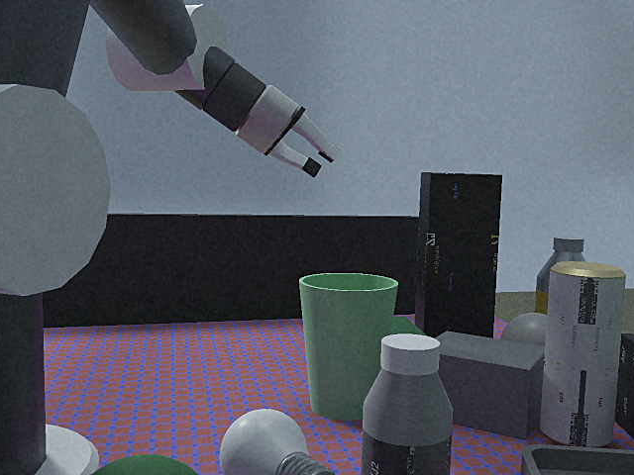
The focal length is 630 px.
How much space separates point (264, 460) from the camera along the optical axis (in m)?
0.355

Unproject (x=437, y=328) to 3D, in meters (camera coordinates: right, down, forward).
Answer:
(0.126, 0.095, 0.647)

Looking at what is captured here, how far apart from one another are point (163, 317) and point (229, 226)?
15.2cm

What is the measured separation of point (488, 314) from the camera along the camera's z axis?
64.4 cm

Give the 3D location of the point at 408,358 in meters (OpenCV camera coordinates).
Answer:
(0.045, 0.060, 0.307)

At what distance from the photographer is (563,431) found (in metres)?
0.451

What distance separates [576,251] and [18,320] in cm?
50.7

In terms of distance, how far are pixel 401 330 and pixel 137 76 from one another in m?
0.435

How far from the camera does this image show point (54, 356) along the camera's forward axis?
65.7cm

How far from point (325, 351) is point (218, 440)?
103mm

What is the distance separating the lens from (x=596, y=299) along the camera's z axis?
17.04 inches

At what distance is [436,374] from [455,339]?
0.750ft

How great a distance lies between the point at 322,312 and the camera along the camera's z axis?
488mm

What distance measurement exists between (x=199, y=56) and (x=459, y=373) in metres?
0.480

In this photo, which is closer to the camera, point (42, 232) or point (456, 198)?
point (42, 232)

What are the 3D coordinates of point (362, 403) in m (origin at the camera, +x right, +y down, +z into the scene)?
(0.036, 0.133, 0.501)

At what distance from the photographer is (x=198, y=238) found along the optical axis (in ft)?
2.832

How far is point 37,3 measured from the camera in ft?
1.062

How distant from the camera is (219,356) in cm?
66.4
